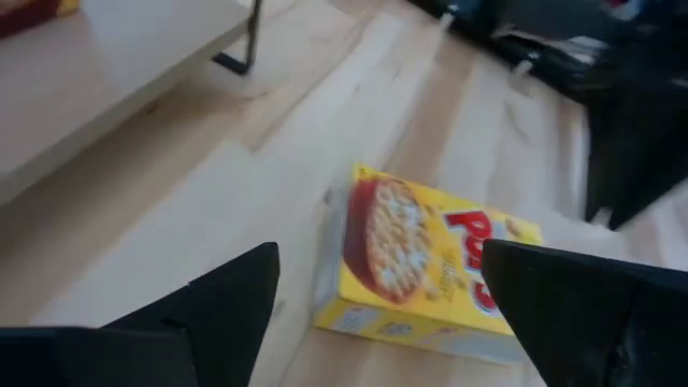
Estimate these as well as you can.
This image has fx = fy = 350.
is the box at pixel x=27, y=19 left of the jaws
Yep

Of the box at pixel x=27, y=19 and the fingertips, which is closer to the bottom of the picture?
The fingertips

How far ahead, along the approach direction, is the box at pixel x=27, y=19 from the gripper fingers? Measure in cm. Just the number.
7.0

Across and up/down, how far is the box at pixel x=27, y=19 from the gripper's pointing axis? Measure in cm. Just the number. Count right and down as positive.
-14.8, -7.6

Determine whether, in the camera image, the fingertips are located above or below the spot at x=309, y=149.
Below

